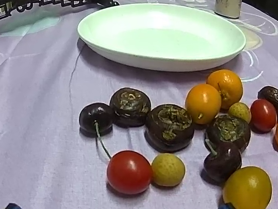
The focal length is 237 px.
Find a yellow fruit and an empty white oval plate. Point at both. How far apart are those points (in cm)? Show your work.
Yellow fruit: at (167, 168), depth ≈ 16.3 cm
Empty white oval plate: at (161, 34), depth ≈ 36.4 cm
Difference in the image plane ≈ 19.5 cm
Depth difference = 36.4 - 16.3 = 20.1 cm
Total distance = √(difference in the image plane² + depth difference²) = √(19.5² + 20.1²) = 28.0 cm
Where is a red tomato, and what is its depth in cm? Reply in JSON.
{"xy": [128, 171], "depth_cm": 15.5}
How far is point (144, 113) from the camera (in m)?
0.210
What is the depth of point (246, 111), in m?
0.202
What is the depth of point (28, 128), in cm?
22.2
